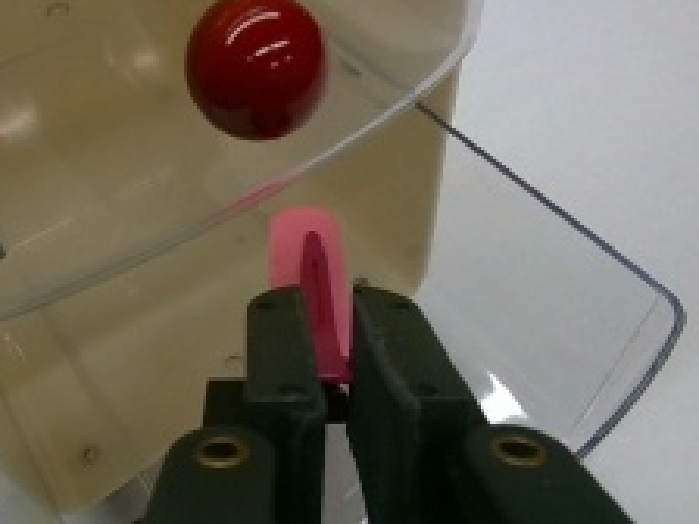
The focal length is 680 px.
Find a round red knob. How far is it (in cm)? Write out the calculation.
Pixel: (254, 60)
Opposite edges: (188, 65), (322, 65)
Size in pixels = 322 - 188 = 134 px
Physical size ≈ 1.6 cm
Depth = focal length * physical size / size in pixels = 680 * 1.6 / 134 = 8.1 cm
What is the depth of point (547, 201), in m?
0.244
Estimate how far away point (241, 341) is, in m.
0.204
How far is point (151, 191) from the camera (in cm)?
23.8
